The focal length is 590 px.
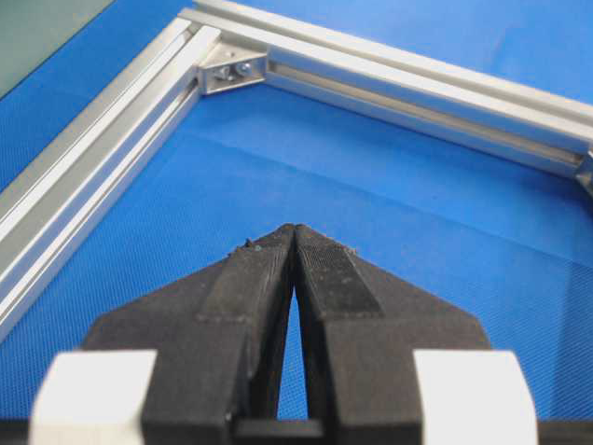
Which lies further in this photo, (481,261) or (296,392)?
(481,261)

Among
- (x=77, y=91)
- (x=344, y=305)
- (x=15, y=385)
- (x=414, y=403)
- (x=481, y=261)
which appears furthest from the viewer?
(x=77, y=91)

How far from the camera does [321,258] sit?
0.382 ft

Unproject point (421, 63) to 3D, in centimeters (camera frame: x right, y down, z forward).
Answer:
(6.7, -8.5, 32.0)

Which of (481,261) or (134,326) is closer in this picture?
(134,326)

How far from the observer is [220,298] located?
0.290ft

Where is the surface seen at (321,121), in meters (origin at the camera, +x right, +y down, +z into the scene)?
(0.014, -0.056, 0.331)

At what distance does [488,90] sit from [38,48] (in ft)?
0.849

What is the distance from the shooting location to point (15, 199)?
0.799 ft

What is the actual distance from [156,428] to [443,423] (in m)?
0.030

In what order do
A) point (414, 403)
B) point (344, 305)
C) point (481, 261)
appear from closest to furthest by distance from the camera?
point (414, 403)
point (344, 305)
point (481, 261)

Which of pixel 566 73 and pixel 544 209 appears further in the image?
pixel 566 73

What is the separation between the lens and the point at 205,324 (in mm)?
77

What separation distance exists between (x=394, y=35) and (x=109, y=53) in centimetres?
18.5

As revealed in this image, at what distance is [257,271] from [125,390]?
42 mm

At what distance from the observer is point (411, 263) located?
10.69 inches

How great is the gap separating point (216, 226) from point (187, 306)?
195 mm

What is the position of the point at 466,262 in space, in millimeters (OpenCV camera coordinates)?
(78, 18, 274)

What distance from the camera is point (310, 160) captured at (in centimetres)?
31.0

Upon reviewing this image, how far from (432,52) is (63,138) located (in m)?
0.239

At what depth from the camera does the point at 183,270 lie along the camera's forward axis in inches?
10.25

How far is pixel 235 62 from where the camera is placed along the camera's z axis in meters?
0.326

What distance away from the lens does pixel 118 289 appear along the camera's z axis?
252mm
